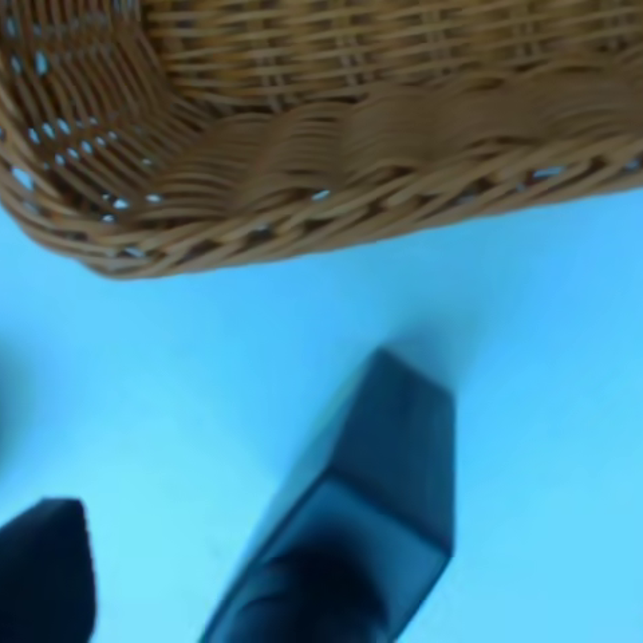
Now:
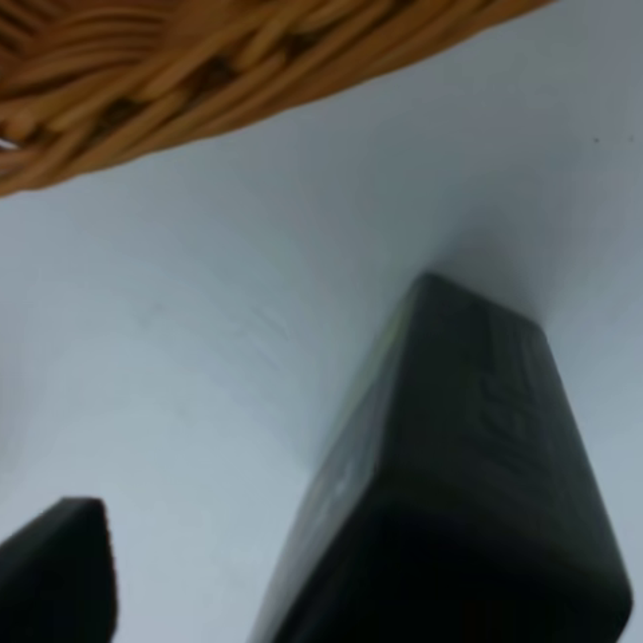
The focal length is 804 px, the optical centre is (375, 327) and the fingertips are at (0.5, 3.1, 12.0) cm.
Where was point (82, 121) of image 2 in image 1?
[184, 248]
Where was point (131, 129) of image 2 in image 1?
[211, 256]
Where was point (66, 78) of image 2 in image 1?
[174, 219]
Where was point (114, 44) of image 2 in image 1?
[205, 203]
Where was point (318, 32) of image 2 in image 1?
[325, 220]
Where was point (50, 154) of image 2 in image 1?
[161, 262]
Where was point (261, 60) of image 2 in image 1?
[290, 231]
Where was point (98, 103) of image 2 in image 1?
[195, 241]
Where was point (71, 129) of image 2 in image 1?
[177, 252]
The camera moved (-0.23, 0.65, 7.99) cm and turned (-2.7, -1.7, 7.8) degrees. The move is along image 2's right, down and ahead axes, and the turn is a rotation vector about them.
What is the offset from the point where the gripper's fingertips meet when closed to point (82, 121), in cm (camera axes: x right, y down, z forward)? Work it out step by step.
In image 1: (184, 248)
Lens distortion: small
Corrected for the turn = (184, 248) rotated by (2.7, 1.7, -7.8) degrees = (197, 235)
Disparity in x = 197 - 82 = 115 px
Pixels from centre = 197 - 375 = -178 px
Depth = (focal length * move right - pixels from centre * move ahead) / disparity = (804 * (-0.23) - (-178) * 7.99) / 115 = (-184.92 - (-1422.22)) / 115 = 1237.3 / 115 = 10.8 cm
Right of the camera = (x - centre x) * depth / focal length = (82 - 375) * 10.8 / 804 = -3.9 cm
Down from the camera = (y - centre y) * depth / focal length = (121 - 327) * 10.8 / 804 = -2.8 cm
Offset = (right, down, depth) - fingertips = (-3.9, -2.8, 10.8) - (0.5, 3.1, 12.0) = (-4.4, -5.9, -1.2) cm
Between the fingers? no
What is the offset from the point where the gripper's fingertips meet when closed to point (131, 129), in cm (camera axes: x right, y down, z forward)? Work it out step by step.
In image 1: (211, 256)
Lens distortion: small
Corrected for the turn = (211, 256) rotated by (2.7, 1.7, -7.8) degrees = (224, 240)
Disparity in y = 240 - 129 = 111 px
Pixels from centre = 240 - 327 = -87 px
Depth = (focal length * move down - pixels from centre * move ahead) / disparity = (804 * 0.65 - (-87) * 7.99) / 111 = (522.6 - (-695.13)) / 111 = 1217.73 / 111 = 11.0 cm
Right of the camera = (x - centre x) * depth / focal length = (131 - 375) * 11.0 / 804 = -3.3 cm
Down from the camera = (y - centre y) * depth / focal length = (129 - 327) * 11.0 / 804 = -2.7 cm
Offset = (right, down, depth) - fingertips = (-3.3, -2.7, 11.0) - (0.5, 3.1, 12.0) = (-3.8, -5.8, -1.0) cm
Between the fingers? no
